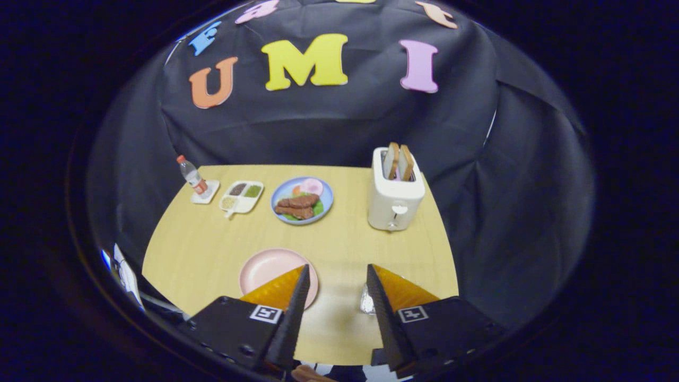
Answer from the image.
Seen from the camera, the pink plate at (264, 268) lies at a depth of 0.369 meters.
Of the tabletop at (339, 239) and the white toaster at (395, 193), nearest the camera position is the white toaster.
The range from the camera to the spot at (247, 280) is 0.331 meters.
